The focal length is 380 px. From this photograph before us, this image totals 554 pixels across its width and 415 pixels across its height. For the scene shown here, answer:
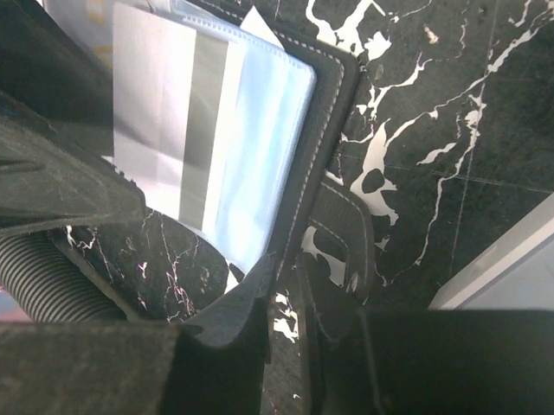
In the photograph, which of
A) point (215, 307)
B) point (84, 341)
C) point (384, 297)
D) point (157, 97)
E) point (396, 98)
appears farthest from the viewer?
point (157, 97)

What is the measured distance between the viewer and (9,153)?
0.116 m

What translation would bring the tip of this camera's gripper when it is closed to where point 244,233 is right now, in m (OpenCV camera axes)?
(-0.018, -0.009, 0.017)

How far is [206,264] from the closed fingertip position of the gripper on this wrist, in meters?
0.069

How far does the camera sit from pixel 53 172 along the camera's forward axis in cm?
12.1

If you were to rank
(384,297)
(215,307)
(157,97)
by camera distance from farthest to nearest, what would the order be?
(157,97), (384,297), (215,307)

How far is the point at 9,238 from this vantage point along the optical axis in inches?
11.80

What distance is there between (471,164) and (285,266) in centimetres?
8.7

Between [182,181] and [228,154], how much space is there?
32 millimetres

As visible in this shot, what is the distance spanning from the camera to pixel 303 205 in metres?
0.143

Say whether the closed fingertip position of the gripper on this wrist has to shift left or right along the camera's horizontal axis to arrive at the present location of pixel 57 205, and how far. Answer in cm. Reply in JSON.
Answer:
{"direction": "left", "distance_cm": 7.8}

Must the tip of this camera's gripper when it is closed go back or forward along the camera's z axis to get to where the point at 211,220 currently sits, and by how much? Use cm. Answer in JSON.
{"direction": "forward", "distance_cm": 2.7}

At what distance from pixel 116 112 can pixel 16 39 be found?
43mm

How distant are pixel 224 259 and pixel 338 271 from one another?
0.068 meters

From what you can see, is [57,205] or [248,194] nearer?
[57,205]

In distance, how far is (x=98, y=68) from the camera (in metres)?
0.161

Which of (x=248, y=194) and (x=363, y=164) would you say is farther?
(x=248, y=194)

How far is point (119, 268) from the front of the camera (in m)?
0.277

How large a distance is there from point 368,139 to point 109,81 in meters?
0.116

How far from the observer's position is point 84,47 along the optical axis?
0.171 metres

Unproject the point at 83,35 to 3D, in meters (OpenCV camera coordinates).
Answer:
(-0.086, -0.077, 0.169)

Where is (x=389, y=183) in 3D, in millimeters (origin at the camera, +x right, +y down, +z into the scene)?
(37, -8, 121)

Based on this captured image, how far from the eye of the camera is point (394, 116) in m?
0.112

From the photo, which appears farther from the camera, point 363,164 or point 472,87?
point 363,164

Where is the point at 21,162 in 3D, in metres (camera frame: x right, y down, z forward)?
(-0.079, -0.014, 0.118)

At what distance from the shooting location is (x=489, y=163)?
10.0cm
